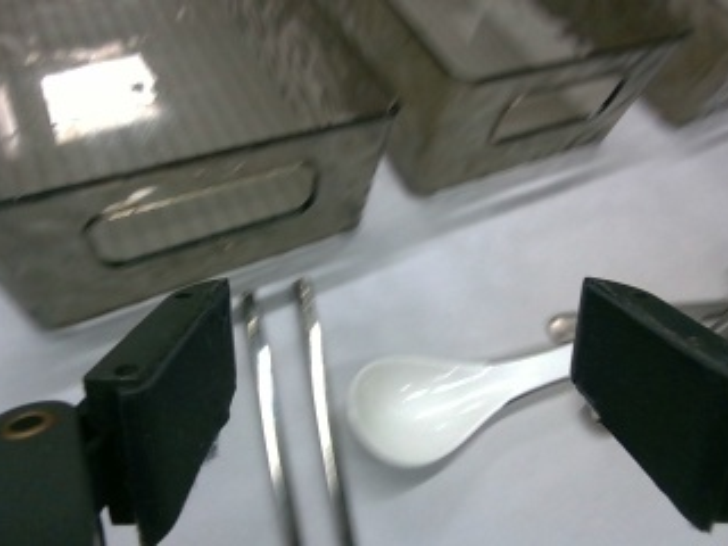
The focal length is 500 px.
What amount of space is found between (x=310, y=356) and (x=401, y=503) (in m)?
0.068

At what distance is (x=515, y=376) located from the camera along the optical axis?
0.692ft

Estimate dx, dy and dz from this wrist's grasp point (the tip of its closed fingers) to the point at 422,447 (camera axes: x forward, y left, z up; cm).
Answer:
(7.0, -1.1, -5.7)

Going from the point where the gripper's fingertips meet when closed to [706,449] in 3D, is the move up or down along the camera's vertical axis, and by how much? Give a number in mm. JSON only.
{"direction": "down", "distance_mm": 17}

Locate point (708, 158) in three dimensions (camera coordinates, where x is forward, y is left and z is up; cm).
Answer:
(32.8, -23.2, 7.7)

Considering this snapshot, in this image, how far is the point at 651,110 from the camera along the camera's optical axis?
1.124 ft

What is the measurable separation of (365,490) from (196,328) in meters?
0.131

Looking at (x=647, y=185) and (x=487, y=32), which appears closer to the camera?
(x=647, y=185)

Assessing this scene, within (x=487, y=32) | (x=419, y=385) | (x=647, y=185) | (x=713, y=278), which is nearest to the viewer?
(x=419, y=385)

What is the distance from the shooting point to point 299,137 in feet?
0.554

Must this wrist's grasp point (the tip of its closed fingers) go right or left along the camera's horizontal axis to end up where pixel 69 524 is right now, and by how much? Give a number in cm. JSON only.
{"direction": "left", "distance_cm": 3.8}

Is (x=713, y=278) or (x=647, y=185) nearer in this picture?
(x=713, y=278)

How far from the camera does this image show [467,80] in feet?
0.658

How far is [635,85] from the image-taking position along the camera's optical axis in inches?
10.63

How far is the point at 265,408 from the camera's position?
195 millimetres

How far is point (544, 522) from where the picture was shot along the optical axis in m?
0.190

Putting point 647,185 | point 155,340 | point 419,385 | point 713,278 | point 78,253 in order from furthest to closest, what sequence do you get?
point 647,185, point 713,278, point 419,385, point 78,253, point 155,340

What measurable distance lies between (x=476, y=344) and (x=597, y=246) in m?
0.100

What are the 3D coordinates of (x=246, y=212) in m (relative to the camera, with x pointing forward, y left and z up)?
(0.240, 0.057, 0.029)

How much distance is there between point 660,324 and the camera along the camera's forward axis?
7.8cm

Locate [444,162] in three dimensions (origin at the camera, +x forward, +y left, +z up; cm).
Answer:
(24.5, -4.0, 5.5)

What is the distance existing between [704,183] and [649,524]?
223 mm

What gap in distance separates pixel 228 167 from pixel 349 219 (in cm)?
8.1

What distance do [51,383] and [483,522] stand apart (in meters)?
0.173

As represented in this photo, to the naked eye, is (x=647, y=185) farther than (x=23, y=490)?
Yes

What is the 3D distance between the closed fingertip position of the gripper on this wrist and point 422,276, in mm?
129

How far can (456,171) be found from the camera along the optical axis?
0.258m
